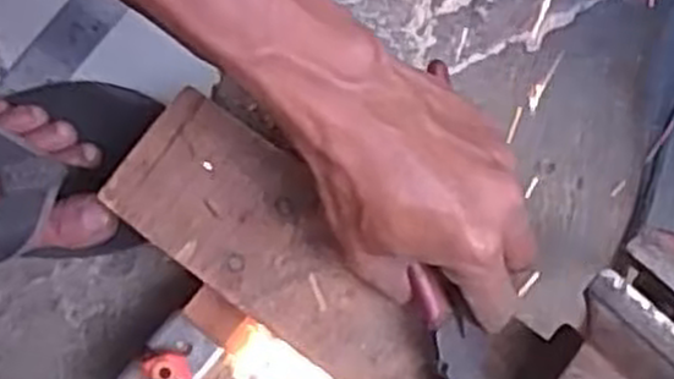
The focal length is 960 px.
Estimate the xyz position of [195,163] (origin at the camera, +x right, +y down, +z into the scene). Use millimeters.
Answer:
(-75, -14, 521)

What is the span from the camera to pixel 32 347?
2.017ft

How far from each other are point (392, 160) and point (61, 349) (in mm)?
303

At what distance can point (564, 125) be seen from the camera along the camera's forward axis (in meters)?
0.623

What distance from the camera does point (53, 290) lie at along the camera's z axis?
62.5 centimetres

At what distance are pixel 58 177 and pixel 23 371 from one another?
0.123 metres

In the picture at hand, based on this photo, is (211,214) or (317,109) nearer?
(317,109)

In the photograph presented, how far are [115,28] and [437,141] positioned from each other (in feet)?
1.038

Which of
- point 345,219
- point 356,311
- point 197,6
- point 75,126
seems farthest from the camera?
point 75,126

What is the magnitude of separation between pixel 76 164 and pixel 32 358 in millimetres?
123

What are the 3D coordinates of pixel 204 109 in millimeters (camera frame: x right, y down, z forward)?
(-72, -44, 531)

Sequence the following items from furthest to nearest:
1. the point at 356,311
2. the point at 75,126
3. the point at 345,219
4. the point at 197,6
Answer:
the point at 75,126 > the point at 356,311 > the point at 345,219 > the point at 197,6

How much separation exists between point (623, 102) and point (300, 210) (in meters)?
0.252

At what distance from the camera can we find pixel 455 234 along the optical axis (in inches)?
15.95

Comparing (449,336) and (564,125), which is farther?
(564,125)

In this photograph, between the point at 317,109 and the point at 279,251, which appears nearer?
the point at 317,109

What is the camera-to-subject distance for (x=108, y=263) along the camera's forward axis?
24.56 inches

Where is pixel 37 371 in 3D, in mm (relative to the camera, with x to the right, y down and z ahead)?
(-184, 112, 610)

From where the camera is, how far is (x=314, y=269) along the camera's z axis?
1.644 ft

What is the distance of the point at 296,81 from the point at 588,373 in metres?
0.179

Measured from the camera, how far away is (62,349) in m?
0.612

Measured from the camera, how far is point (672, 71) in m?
0.630

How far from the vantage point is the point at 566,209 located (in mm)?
608
